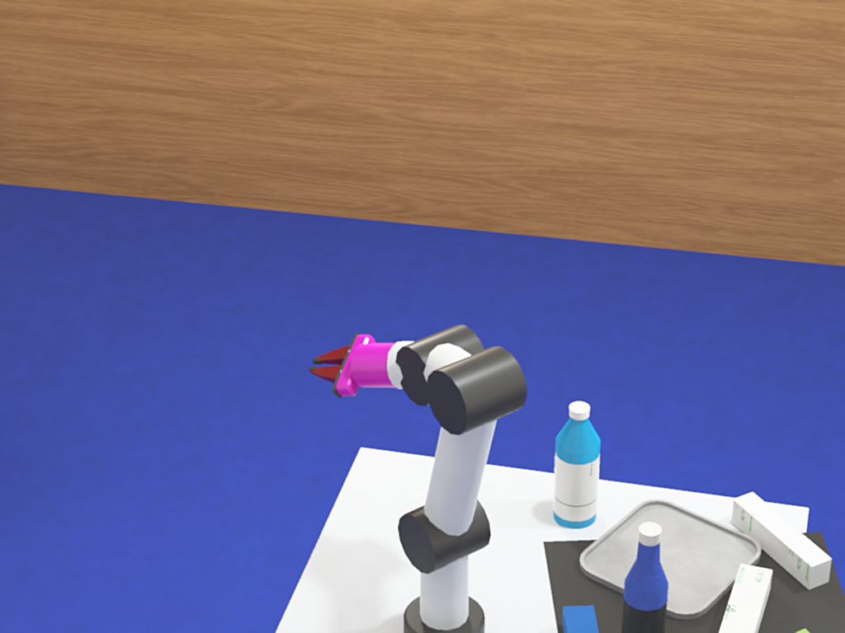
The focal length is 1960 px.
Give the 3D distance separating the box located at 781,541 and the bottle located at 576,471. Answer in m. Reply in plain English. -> The real-world distance between the box located at 781,541 and the bottle located at 576,471 is approximately 0.32 metres.
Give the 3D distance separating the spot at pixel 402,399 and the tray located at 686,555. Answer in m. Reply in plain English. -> The real-world distance between the spot at pixel 402,399 and the tray located at 686,555 is approximately 1.82 metres.
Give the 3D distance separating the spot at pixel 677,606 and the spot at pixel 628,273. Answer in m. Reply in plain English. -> The real-world distance between the spot at pixel 677,606 and the spot at pixel 628,273 is approximately 2.42 metres.
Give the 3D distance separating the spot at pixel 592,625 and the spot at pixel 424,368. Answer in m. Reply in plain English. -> The real-world distance between the spot at pixel 592,625 and the spot at pixel 424,368 is approximately 0.44 metres.
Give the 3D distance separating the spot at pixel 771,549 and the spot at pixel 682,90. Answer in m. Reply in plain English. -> The real-world distance between the spot at pixel 771,549 and the spot at pixel 682,90 is approximately 2.33 metres.
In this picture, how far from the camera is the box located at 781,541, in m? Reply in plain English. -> Looking through the camera, the box located at 781,541 is about 2.90 metres away.
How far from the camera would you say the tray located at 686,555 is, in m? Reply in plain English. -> The range from the camera to the tray located at 686,555 is 2.94 metres.
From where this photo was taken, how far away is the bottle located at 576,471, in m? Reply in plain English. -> The distance from the camera to the bottle located at 576,471 comes out to 2.95 metres.
